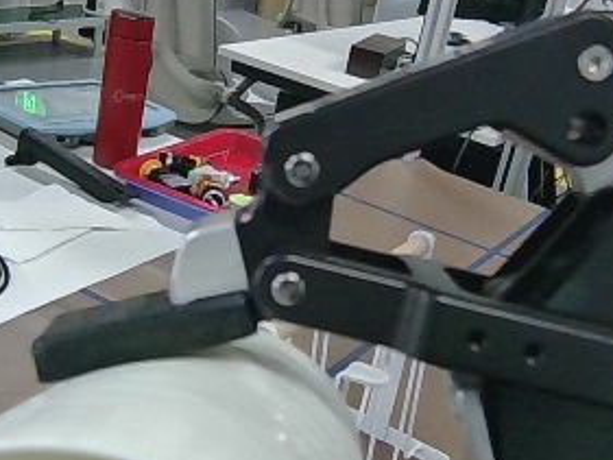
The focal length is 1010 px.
Prompt: Depth estimate for the surface at <570, 291>, please. Tell me briefly.
Response: Depth: 0.17 meters.

Prompt: Depth estimate for the surface at <452, 245>, please. Tell me briefly.
Response: Depth: 1.24 meters.

Prompt: Depth estimate for the surface at <73, 110>, please. Tell me briefly.
Response: Depth: 1.54 meters.

Prompt: Depth estimate for the surface at <378, 291>, please. Tell me briefly.
Response: Depth: 0.16 meters.

Prompt: Depth estimate for the surface at <354, 59>, please. Tell me briefly.
Response: Depth: 2.26 meters.

Prompt: Depth estimate for the surface at <284, 140>, please. Tell me briefly.
Response: Depth: 0.16 meters.

